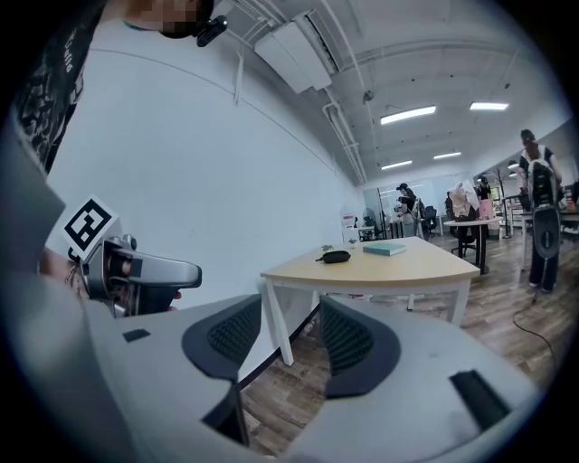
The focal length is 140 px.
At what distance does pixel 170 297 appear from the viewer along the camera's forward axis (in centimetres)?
11.5

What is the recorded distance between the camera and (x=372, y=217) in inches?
189.05

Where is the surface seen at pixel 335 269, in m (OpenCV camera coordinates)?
(0.237, 0.213, 0.675)

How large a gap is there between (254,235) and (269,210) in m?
0.255

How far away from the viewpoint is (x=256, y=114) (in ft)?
3.517

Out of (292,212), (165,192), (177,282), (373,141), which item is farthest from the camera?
(373,141)

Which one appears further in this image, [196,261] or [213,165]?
[213,165]

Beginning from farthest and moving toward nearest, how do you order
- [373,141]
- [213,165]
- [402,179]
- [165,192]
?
[402,179]
[373,141]
[213,165]
[165,192]

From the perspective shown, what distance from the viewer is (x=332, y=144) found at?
3.426 metres

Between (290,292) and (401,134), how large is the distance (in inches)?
211.21

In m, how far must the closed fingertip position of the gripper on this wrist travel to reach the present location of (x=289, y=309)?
1.163

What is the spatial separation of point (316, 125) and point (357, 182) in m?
3.574

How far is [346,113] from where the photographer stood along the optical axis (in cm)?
264.7

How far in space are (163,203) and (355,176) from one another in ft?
19.815

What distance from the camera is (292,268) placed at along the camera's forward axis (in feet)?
2.722

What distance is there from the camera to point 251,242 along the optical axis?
88.1 centimetres

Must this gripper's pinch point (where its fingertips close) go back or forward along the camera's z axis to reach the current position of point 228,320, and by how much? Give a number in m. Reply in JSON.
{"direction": "back", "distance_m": 0.039}

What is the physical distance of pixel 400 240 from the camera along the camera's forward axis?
101.8 centimetres

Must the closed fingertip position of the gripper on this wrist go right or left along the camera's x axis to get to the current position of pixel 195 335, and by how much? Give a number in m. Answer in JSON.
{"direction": "left", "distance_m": 0.037}

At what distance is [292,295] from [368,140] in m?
4.949

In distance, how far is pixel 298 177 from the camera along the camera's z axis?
1527mm

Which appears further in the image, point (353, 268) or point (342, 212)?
point (342, 212)

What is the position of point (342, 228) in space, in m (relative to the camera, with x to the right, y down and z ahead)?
(1.138, 0.002, 2.836)

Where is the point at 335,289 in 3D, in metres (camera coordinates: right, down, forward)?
(0.195, 0.266, 0.542)

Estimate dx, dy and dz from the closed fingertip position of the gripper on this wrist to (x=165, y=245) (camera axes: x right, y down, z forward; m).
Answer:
(-0.541, 0.023, 0.368)

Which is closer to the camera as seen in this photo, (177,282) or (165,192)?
(177,282)

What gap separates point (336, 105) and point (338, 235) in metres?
2.358
